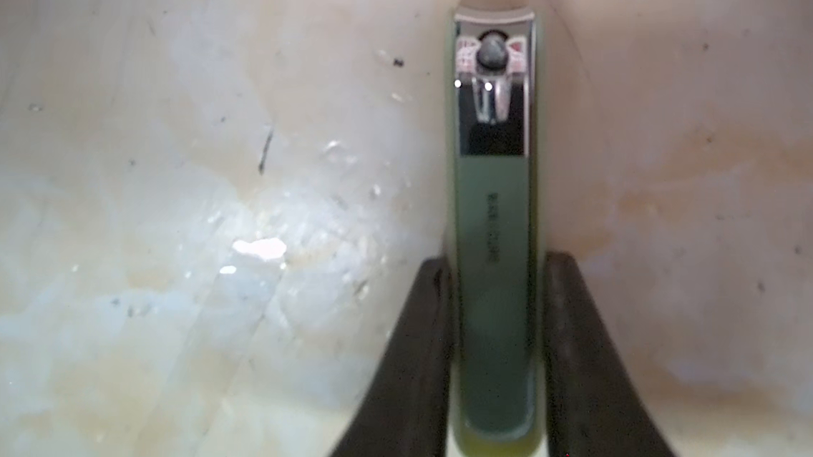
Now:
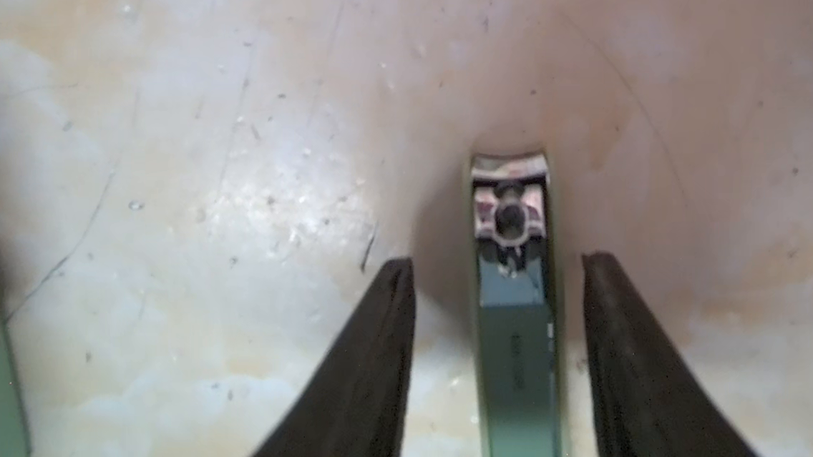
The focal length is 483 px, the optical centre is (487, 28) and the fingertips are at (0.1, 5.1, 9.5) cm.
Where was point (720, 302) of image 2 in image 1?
[638, 196]
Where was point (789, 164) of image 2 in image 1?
[698, 39]
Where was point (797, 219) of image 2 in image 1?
[713, 99]
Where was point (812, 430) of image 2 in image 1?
[754, 344]
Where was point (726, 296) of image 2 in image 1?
[644, 189]
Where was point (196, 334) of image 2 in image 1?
[96, 244]
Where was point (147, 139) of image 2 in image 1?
[47, 38]
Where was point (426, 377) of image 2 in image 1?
[330, 287]
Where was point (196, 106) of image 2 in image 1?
[93, 2]
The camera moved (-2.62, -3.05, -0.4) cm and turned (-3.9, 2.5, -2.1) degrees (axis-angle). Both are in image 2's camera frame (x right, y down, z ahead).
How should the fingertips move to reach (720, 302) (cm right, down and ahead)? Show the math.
In image 1: (638, 196)
Lens distortion: small
With the camera's turn undone = (638, 196) rotated by (3.9, -2.5, 2.1) degrees = (607, 163)
Parallax in y = 163 - 302 = -139 px
Pixels from centre = 163 - 28 = 135 px
Depth = (focal length * move down - pixels from centre * move ahead) / parallax = (483 * (-3.05) - 135 * (-0.4)) / (-139) = (-1473.15 - (-54)) / (-139) = -1419.15 / (-139) = 10.2 cm
Right of the camera: about 4.9 cm
Down from the camera: about 5.4 cm
Offset = (right, down, depth) - fingertips = (4.9, 5.4, 10.2) - (0.1, 5.1, 9.5) = (4.8, 0.3, 0.7) cm
Between the fingers? maybe
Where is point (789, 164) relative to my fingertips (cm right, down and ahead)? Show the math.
In image 1: (698, 39)
Lens distortion: small
With the camera's turn undone = (698, 39) rotated by (3.9, -2.5, 2.1) degrees = (673, 13)
Parallax in y = 13 - 164 = -151 px
Pixels from centre = 13 - 28 = -15 px
Depth = (focal length * move down - pixels from centre * move ahead) / parallax = (483 * (-3.05) - (-15) * (-0.4)) / (-151) = (-1473.15 - 6) / (-151) = -1479.15 / (-151) = 9.8 cm
Right of the camera: about 6.1 cm
Down from the camera: about 2.6 cm
Offset = (right, down, depth) - fingertips = (6.1, 2.6, 9.8) - (0.1, 5.1, 9.5) = (6.0, -2.5, 0.3) cm
Between the fingers? no
